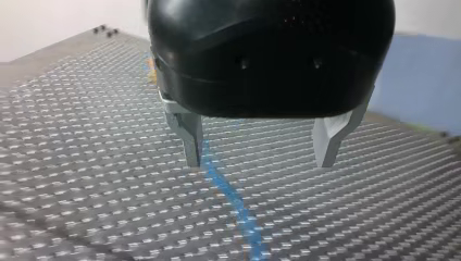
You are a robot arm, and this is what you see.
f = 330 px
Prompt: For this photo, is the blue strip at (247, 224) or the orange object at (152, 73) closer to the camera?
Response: blue strip

